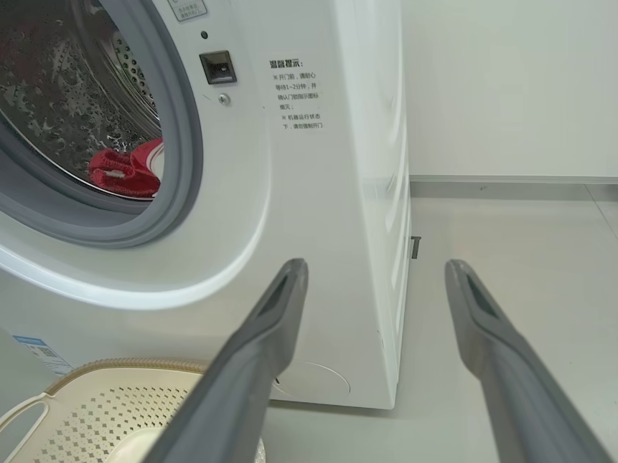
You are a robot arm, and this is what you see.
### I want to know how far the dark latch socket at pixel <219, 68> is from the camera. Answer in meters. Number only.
0.249

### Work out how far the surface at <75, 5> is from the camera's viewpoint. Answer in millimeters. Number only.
578

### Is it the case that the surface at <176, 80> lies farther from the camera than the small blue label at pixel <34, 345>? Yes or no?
No

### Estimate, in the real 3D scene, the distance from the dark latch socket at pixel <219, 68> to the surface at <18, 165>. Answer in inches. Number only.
12.6

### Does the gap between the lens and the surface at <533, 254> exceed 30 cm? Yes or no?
Yes

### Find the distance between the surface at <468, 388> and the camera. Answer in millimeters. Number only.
475

